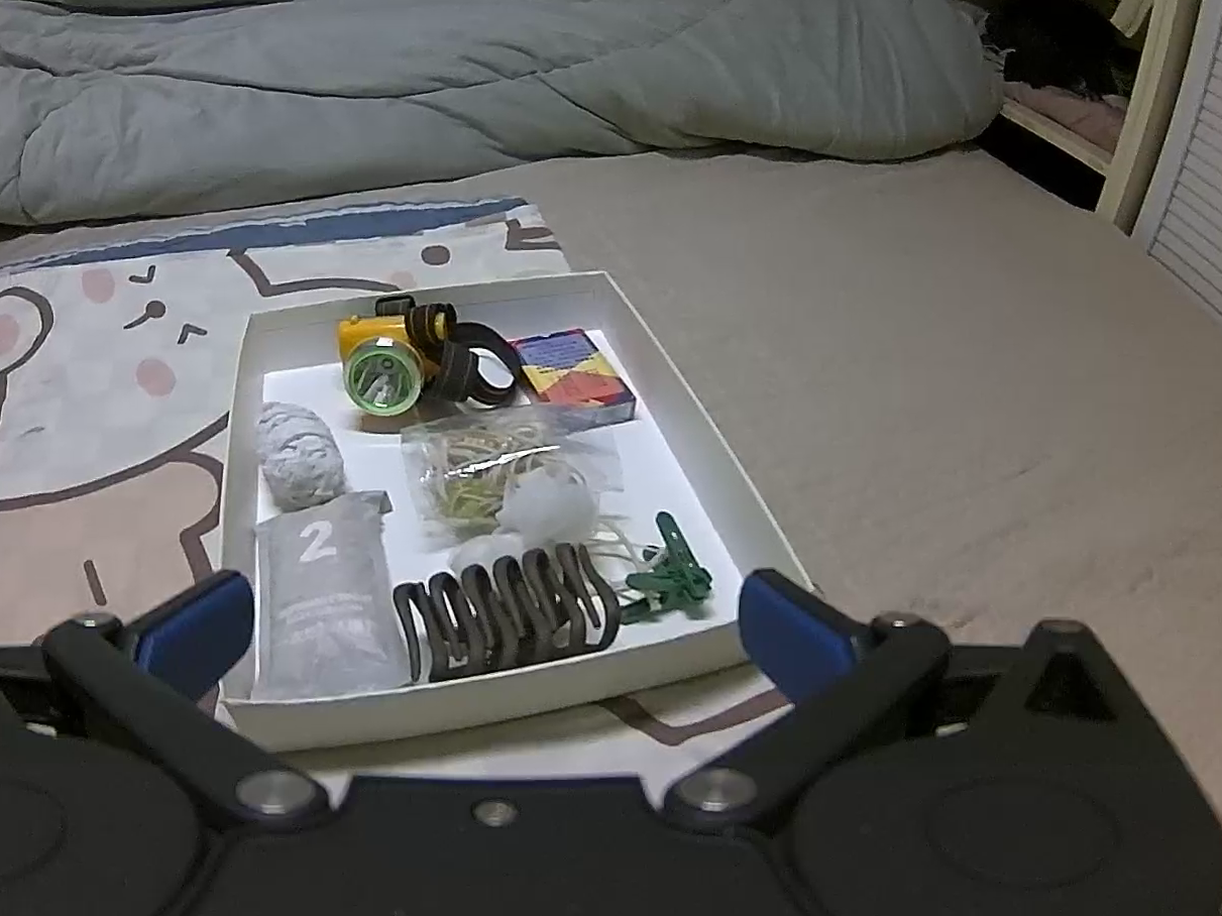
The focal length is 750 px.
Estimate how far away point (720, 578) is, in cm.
38.9
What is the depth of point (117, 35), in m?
0.781
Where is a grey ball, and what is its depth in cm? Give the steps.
Location: (301, 455)
Edge pixels: (259, 464), (334, 439)
Apparent size = √((334 − 259)² + (464 − 439)²) = 79 px
Physical size ≈ 4.7 cm
Distance = focal length × physical size ÷ apparent size = 750 × 4.7 ÷ 79 = 44.6 cm
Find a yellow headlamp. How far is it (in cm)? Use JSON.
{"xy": [386, 362], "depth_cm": 46.4}
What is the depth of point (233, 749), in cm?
6.0
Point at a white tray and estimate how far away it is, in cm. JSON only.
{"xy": [730, 478], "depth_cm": 40.0}
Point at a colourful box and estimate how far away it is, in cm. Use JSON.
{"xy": [573, 362], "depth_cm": 51.9}
